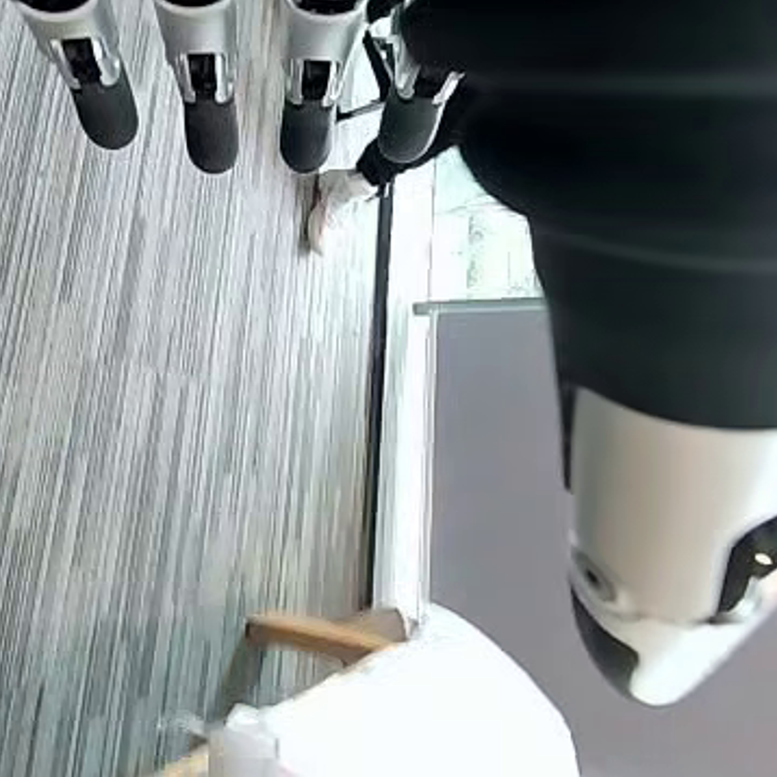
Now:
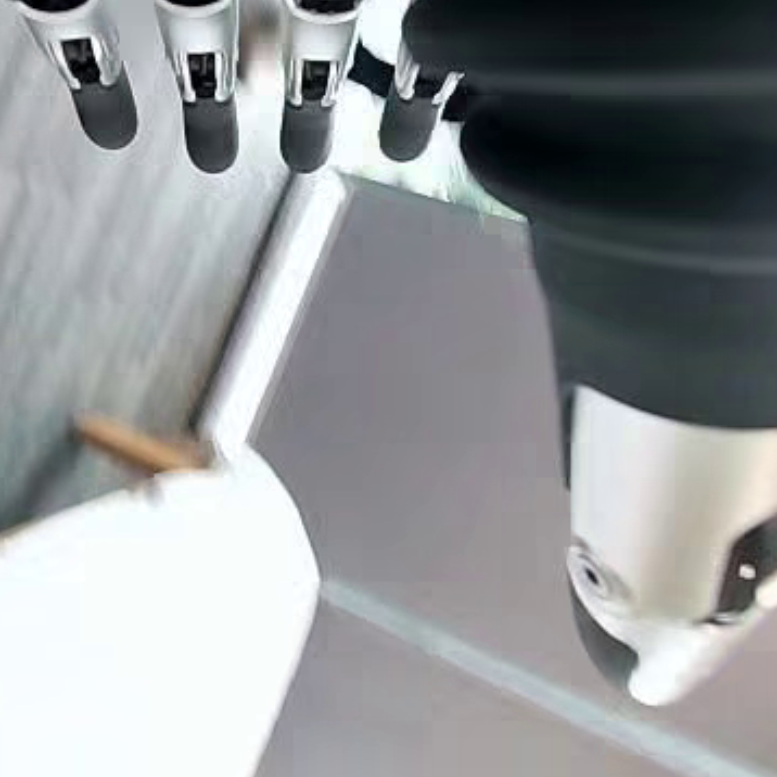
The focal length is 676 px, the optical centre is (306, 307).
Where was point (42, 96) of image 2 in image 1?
[155, 291]
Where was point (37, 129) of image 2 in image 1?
[157, 321]
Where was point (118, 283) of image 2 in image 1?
[257, 457]
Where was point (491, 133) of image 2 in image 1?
on the gripper
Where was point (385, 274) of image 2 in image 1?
[505, 388]
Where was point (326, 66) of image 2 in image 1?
on the gripper
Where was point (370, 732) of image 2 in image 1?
out of view
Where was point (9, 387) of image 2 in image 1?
[185, 581]
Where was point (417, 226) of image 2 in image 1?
[519, 333]
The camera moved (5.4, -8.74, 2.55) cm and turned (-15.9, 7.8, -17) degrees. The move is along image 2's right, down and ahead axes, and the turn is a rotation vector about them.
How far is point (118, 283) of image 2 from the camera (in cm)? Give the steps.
In image 1: (257, 457)
Lens distortion: small
Without the rotation = (257, 457) rotated by (15.9, -7.8, 17) degrees = (151, 236)
Parallax in y = 236 - 283 = -47 px
Pixels from centre = 236 - 307 = -71 px
Depth = (focal length * move down - pixels from centre * move ahead) / parallax = (676 * (-8.74) - (-71) * 2.55) / (-47) = (-5908.24 - (-181.05)) / (-47) = -5727.19 / (-47) = 121.9 cm
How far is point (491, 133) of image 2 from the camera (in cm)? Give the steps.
In image 1: it moves with the camera, so can't triangulate
Depth by eye ≈ 8.6 cm
